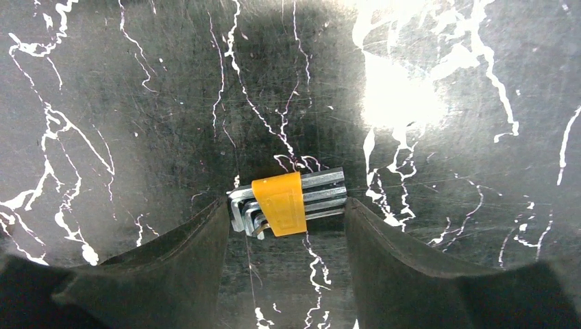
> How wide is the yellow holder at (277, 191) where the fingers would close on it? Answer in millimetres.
20 mm
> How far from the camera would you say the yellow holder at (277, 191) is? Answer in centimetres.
13.2 cm
